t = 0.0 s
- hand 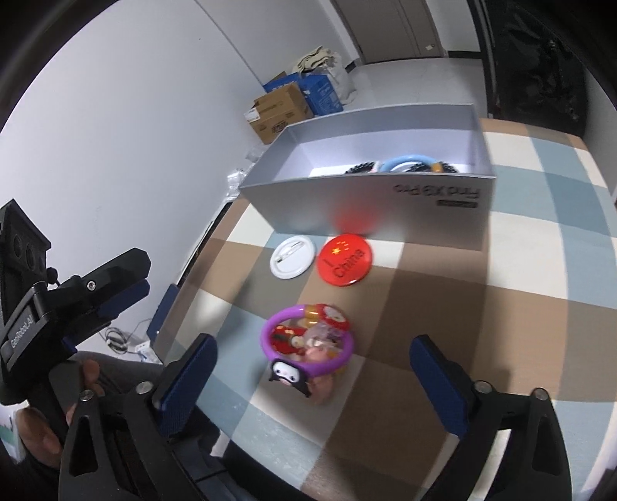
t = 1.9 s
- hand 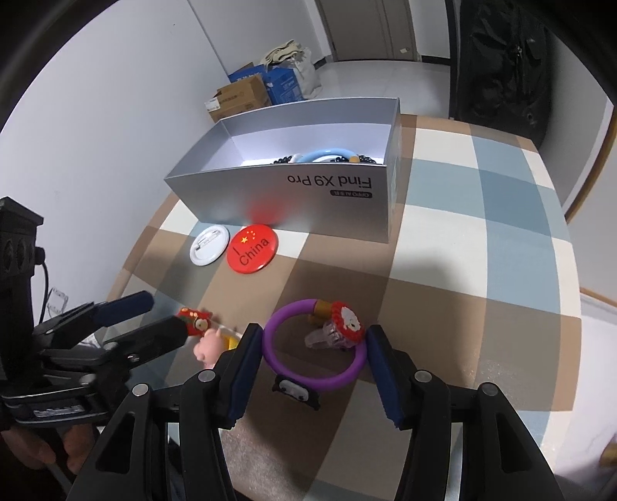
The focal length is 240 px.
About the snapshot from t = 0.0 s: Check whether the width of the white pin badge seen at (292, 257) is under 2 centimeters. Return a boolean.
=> false
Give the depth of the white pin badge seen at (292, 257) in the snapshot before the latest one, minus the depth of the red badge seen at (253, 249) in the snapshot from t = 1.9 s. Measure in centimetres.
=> 2.7
